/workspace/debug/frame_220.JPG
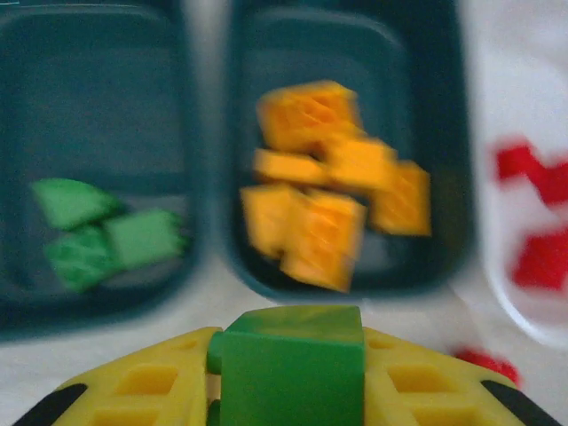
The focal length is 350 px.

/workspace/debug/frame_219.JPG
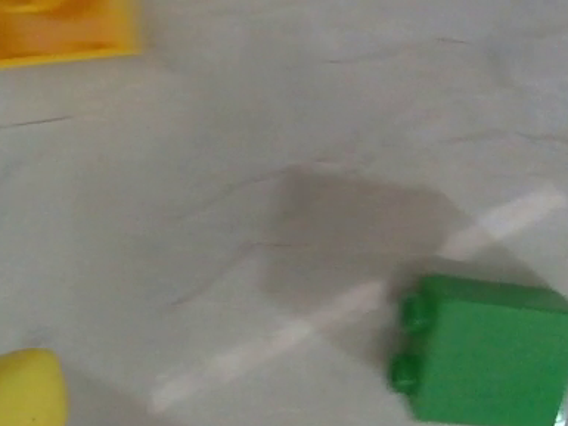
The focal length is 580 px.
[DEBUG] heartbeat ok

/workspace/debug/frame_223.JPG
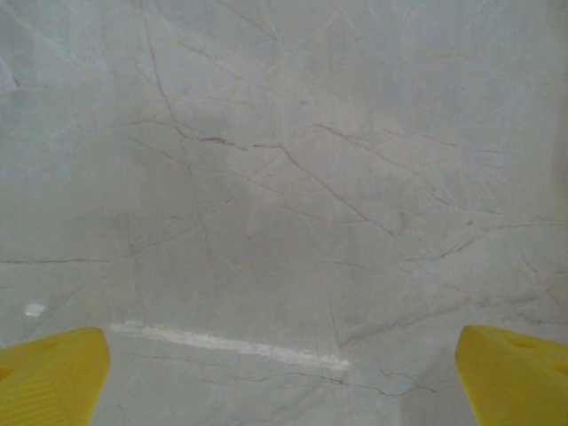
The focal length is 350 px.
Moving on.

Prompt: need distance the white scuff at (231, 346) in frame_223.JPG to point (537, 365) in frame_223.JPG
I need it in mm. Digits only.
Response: 98

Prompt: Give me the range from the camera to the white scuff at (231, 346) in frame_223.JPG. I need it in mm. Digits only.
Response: 134

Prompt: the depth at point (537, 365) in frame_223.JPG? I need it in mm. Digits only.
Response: 68

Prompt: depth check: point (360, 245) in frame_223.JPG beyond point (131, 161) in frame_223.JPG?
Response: Yes

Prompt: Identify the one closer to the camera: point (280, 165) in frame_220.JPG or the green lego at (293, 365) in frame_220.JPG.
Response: green lego at (293, 365) in frame_220.JPG

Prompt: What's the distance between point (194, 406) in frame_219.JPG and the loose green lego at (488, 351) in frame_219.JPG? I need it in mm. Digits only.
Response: 73

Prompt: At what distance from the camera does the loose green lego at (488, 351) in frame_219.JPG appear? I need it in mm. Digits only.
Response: 137

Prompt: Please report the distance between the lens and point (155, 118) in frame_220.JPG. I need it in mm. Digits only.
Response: 256

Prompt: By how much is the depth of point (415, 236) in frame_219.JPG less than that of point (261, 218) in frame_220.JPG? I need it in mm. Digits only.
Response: 83

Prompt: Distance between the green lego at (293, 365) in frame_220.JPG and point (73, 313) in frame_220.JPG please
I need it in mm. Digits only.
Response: 203

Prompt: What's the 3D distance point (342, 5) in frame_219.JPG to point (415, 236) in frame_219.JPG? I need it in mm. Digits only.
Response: 58

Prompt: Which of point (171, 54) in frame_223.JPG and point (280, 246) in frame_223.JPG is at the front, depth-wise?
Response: point (171, 54) in frame_223.JPG

